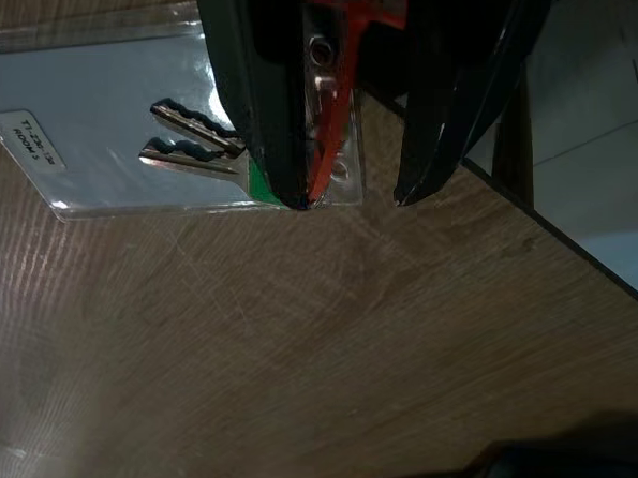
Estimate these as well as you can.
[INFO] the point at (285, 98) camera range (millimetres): 72
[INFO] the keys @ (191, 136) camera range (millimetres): 130
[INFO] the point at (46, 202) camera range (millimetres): 156
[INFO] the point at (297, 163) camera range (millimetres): 88
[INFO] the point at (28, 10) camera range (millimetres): 109
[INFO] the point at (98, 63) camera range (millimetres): 116
